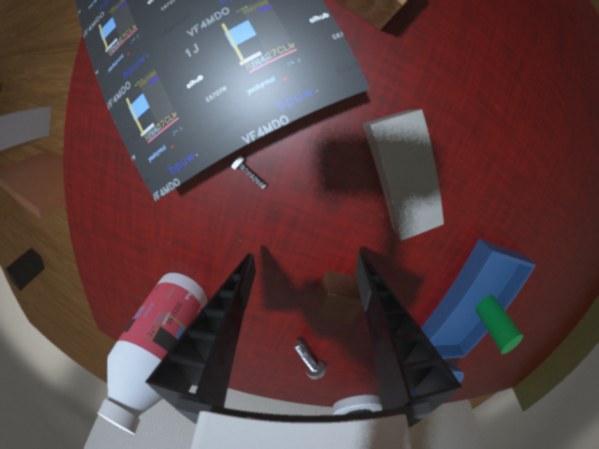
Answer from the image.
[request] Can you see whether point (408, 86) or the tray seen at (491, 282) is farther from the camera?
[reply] the tray seen at (491, 282)
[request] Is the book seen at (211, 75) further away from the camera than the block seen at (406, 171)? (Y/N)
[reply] N
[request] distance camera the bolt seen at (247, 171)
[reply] 15.4 centimeters
